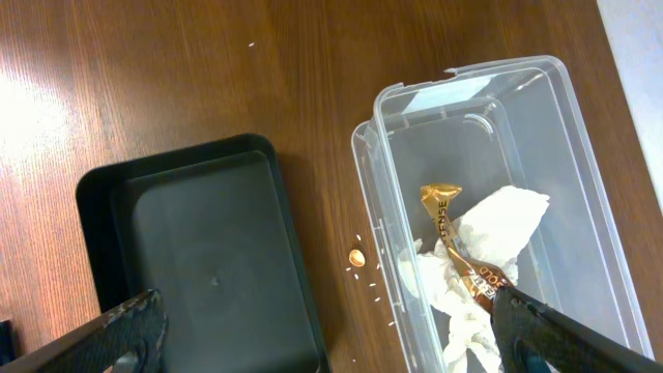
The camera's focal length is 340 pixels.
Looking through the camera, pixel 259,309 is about 13.9 inches away.
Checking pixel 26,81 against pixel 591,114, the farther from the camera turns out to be pixel 591,114.
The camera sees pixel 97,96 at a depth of 14.0 inches.
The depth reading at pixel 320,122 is 15.1 inches.
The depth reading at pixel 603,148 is 16.8 inches.
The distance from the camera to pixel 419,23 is 16.2 inches.
